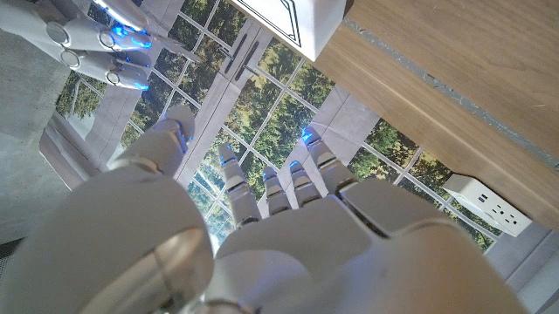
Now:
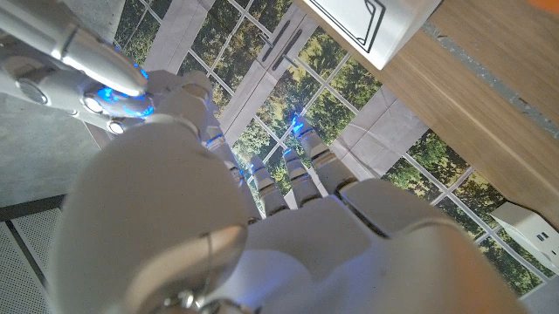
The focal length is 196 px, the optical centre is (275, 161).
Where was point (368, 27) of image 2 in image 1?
[291, 22]
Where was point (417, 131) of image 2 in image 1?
[370, 121]
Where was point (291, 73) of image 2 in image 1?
[253, 82]
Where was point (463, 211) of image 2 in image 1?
[420, 188]
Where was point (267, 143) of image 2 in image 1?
[237, 150]
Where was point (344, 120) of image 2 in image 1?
[306, 120]
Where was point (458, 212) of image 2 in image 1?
[416, 189]
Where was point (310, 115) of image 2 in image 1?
[275, 118]
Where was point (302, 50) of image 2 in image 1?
[261, 59]
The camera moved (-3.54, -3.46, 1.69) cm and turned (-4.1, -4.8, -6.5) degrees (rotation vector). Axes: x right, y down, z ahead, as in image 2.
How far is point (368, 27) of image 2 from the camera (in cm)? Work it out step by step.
Same point in image 1: (291, 22)
Lens distortion: small, but non-square pixels can throw off triangulation
Estimated depth ≈ 18.2 cm
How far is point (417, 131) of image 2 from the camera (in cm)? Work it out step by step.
Same point in image 1: (370, 121)
Lens distortion: small
Without the rotation = (370, 121) rotated by (4.1, 4.8, 6.5) degrees = (398, 117)
Parallax in x = 398 - 417 = -19 px
Pixels from centre = 398 - 275 = 123 px
Depth = (focal length × move right - pixels from centre × move ahead) / parallax = (196 × (-3.54) - 123 × 1.69) / (-19) = (-693.84 - 207.87) / (-19) = -901.71 / (-19) = 47.5 cm
